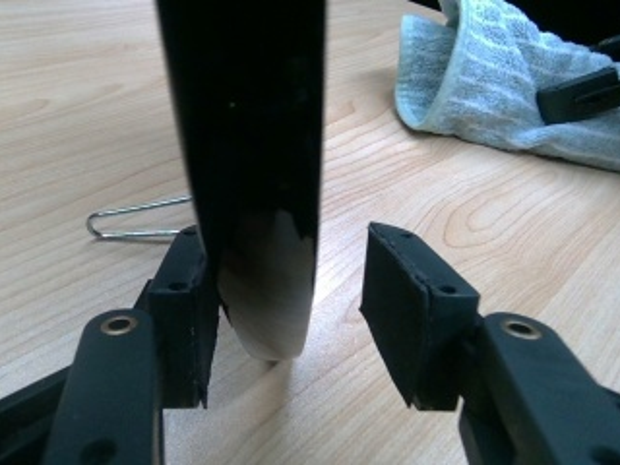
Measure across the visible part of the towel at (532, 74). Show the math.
Real span ≈ 7.4 cm
Endpoints: (516, 150), (542, 33)
Span in pixels = √((542 - 516)² + (150 - 33)²) = 120 px
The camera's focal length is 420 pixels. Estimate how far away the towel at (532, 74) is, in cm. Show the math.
Distance from the camera = focal length · real span / span in pixels = 420 · 7.4 / 120 = 25.9 cm
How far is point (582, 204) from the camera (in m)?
0.24
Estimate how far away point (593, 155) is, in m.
0.27
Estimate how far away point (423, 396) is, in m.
0.08
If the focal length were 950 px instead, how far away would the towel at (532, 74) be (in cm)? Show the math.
Distance from the camera = focal length · real span / span in pixels = 950 · 7.4 / 120 = 58.6 cm
